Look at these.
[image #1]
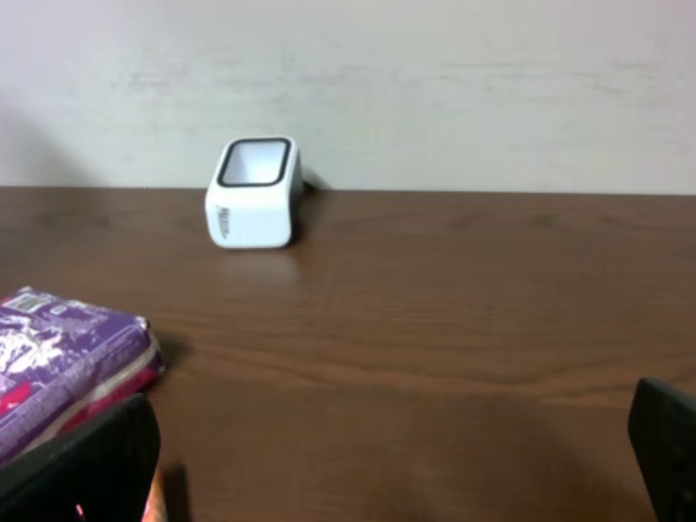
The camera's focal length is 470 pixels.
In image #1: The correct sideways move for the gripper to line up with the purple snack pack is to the left.
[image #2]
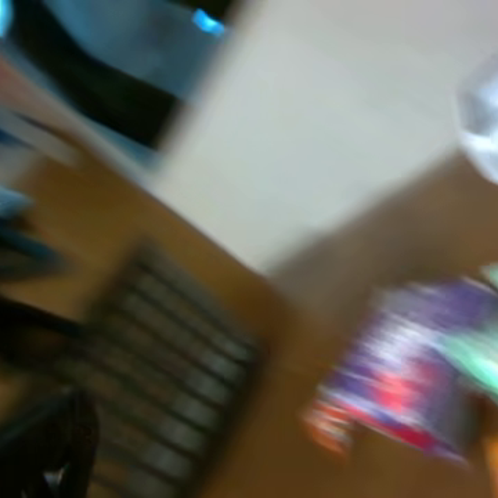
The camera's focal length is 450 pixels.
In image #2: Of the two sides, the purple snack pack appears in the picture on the right.
